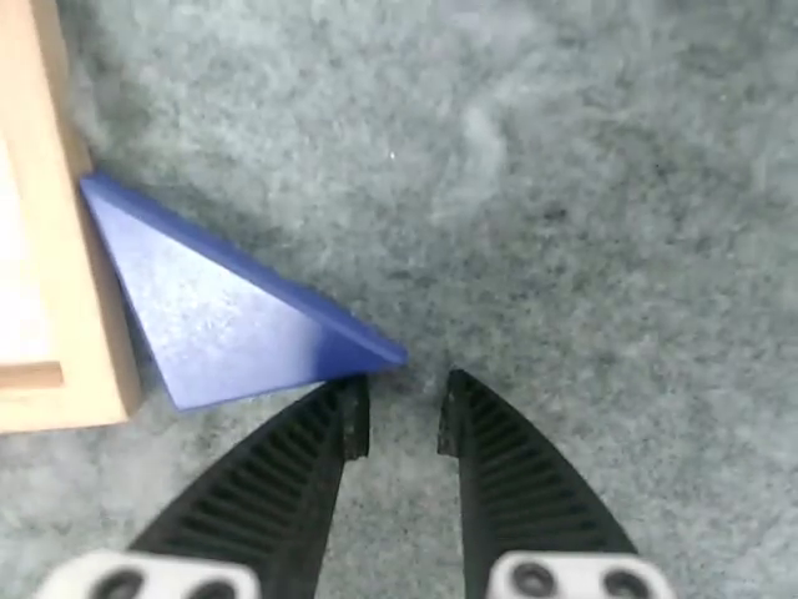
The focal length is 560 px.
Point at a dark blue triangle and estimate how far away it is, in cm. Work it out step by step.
Location: (233, 331)
Endpoints: (172, 395), (250, 259)
Size in pixels = sqrt((250 - 172)^2 + (395 - 259)^2) = 157 px
Real size ≈ 3.1 cm
Depth = focal length * real size / size in pixels = 560 * 3.1 / 157 = 11.1 cm
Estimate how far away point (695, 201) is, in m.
0.111
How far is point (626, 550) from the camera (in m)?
0.081
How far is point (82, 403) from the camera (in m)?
0.112
